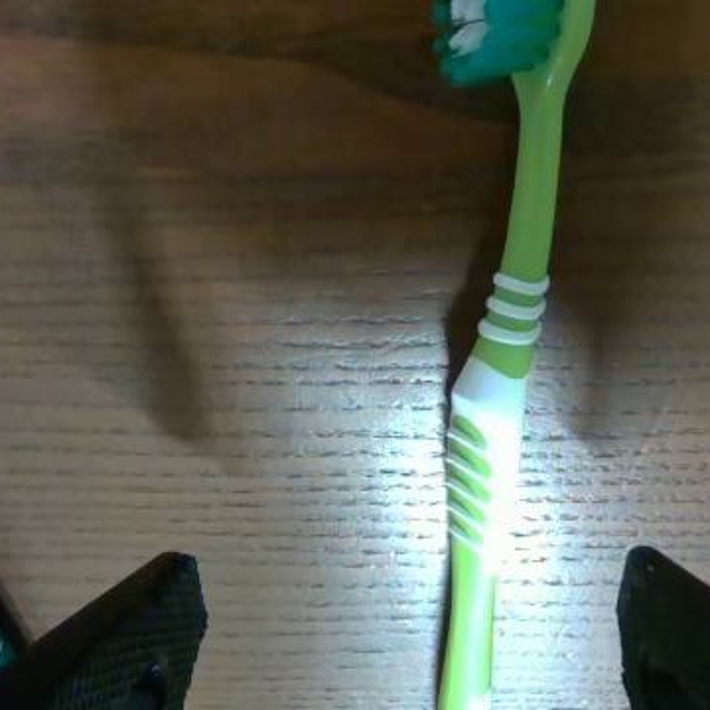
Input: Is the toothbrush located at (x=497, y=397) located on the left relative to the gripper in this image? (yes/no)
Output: no
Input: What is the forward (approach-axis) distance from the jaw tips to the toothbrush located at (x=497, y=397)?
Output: Looks like 16mm.
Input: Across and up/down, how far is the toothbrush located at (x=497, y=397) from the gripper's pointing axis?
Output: Go 17mm to the right and 23mm up.
